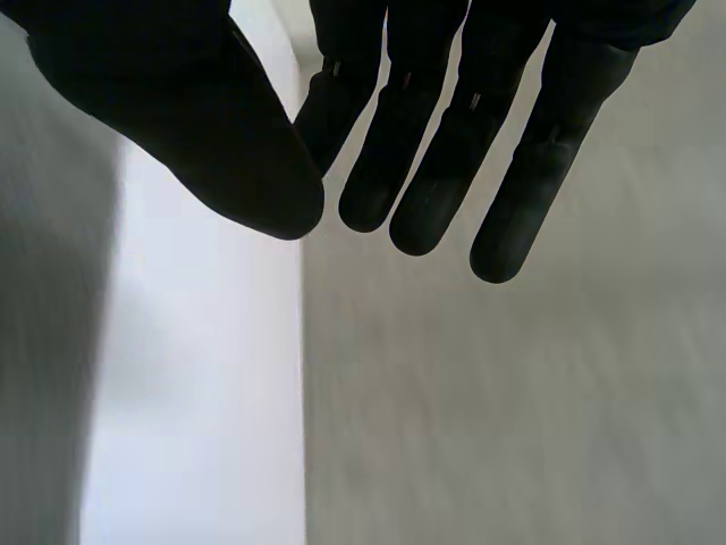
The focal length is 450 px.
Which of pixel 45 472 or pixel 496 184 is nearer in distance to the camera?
pixel 45 472

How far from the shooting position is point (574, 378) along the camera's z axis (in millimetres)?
546

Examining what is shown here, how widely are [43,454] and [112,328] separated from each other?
0.084 meters

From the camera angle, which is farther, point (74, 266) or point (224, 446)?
point (224, 446)

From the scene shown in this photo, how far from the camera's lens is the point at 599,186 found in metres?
0.618

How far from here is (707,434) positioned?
19.44 inches

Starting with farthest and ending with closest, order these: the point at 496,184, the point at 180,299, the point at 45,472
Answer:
the point at 496,184
the point at 180,299
the point at 45,472

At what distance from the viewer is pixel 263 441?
488 millimetres

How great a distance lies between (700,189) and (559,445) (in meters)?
0.384

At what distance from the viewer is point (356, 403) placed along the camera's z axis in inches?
23.72

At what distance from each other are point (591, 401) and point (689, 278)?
19.8cm

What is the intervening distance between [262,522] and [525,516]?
29.7cm

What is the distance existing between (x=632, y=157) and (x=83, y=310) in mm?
677

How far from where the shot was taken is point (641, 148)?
0.621 m

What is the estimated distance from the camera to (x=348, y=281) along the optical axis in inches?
26.19

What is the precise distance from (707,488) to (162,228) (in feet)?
2.007

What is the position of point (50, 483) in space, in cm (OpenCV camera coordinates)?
(-16.6, 11.5, 23.8)

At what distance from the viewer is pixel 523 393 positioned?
0.555 metres

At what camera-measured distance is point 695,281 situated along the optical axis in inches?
21.58

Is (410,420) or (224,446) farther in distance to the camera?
(410,420)

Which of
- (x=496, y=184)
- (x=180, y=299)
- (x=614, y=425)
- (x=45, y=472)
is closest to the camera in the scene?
(x=45, y=472)

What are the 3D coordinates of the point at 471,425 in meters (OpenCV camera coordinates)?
(0.140, 0.196, 0.558)

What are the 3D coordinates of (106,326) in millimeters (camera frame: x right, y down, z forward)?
(-166, 38, 291)
